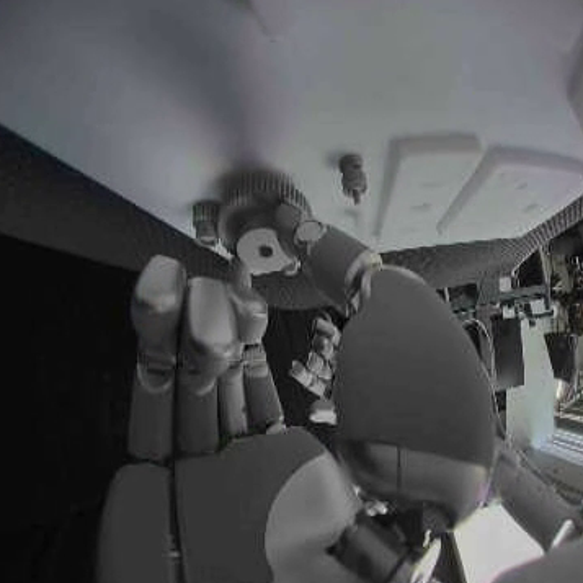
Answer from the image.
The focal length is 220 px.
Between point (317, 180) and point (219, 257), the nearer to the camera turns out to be point (317, 180).
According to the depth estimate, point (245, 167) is 11.4 cm from the camera.
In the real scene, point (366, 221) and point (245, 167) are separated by 11.2 cm, point to point.
